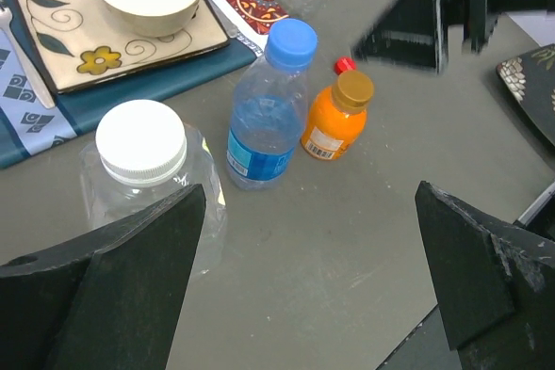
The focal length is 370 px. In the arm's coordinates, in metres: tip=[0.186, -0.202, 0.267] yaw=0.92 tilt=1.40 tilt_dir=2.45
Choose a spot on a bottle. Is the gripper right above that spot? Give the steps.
Bottle: at (269, 118)
Where the gripper would land: (248, 289)
Gap right in the image ≈ -0.009 m, ignoring height (the point only appears right of the landing spot because of the viewpoint)
Gap up in the image ≈ 0.100 m
Image right, in the arm's axes = (cos(yaw), sin(yaw)) = (cos(0.92), sin(0.92)) = (0.606, 0.796)
Image up, in the arm's axes = (-sin(yaw), cos(yaw)) = (-0.796, 0.606)
Move = gap right × image right + gap up × image up = -0.009 × (0.606, 0.796) + 0.100 × (-0.796, 0.606) = (-0.085, 0.053) m
New position = tip + move = (0.186, -0.202) + (-0.085, 0.053) = (0.101, -0.149) m
Distance to move = √((-0.085)² + 0.053²) = 0.100 m
Lined up (within 0.02 m)? 0.100 ≥ 0.02, so no
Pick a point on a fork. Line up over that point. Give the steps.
Fork: at (39, 87)
Where the gripper would land: (248, 289)
Gap right in the image ≈ -0.251 m
Gap up in the image ≈ 0.197 m
Image right, in the arm's axes = (cos(yaw), sin(yaw)) = (cos(0.92), sin(0.92)) = (0.606, 0.796)
Image up, in the arm's axes = (-sin(yaw), cos(yaw)) = (-0.796, 0.606)
Move = gap right × image right + gap up × image up = -0.251 × (0.606, 0.796) + 0.197 × (-0.796, 0.606) = (-0.309, -0.080) m
New position = tip + move = (0.186, -0.202) + (-0.309, -0.080) = (-0.123, -0.282) m
Distance to move = √((-0.309)² + (-0.080)²) = 0.319 m
Lined up to begin with (within 0.02 m)? 0.319 ≥ 0.02, so no
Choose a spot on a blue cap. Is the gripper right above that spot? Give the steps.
Blue cap: at (292, 44)
Where the gripper would land: (248, 289)
Gap right in the image ≈ -0.003 m
Gap up in the image ≈ 0.113 m
Image right, in the arm's axes = (cos(yaw), sin(yaw)) = (cos(0.92), sin(0.92)) = (0.606, 0.796)
Image up, in the arm's axes = (-sin(yaw), cos(yaw)) = (-0.796, 0.606)
Move = gap right × image right + gap up × image up = -0.003 × (0.606, 0.796) + 0.113 × (-0.796, 0.606) = (-0.092, 0.066) m
New position = tip + move = (0.186, -0.202) + (-0.092, 0.066) = (0.094, -0.136) m
Distance to move = √((-0.092)² + 0.066²) = 0.113 m
Lined up (within 0.02 m)? 0.113 ≥ 0.02, so no
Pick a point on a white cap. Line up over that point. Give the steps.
White cap: at (141, 138)
Where the gripper would land: (248, 289)
Gap right in the image ≈ -0.075 m
Gap up in the image ≈ 0.029 m
Image right, in the arm's axes = (cos(yaw), sin(yaw)) = (cos(0.92), sin(0.92)) = (0.606, 0.796)
Image up, in the arm's axes = (-sin(yaw), cos(yaw)) = (-0.796, 0.606)
Move = gap right × image right + gap up × image up = -0.075 × (0.606, 0.796) + 0.029 × (-0.796, 0.606) = (-0.069, -0.042) m
New position = tip + move = (0.186, -0.202) + (-0.069, -0.042) = (0.117, -0.244) m
Distance to move = √((-0.069)² + (-0.042)²) = 0.081 m
Lined up to begin with (within 0.02 m)? 0.081 ≥ 0.02, so no
